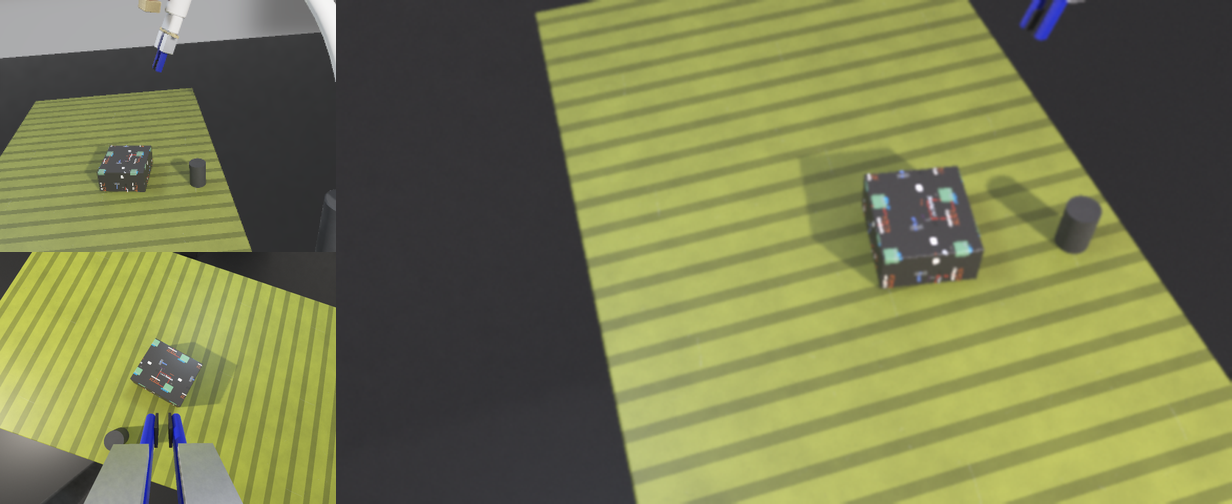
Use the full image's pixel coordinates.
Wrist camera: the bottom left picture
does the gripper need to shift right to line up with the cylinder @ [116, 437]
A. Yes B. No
B. No
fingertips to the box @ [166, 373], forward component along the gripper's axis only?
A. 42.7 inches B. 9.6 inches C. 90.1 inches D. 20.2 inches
B. 9.6 inches
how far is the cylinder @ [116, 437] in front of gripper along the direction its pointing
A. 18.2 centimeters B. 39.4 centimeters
A. 18.2 centimeters
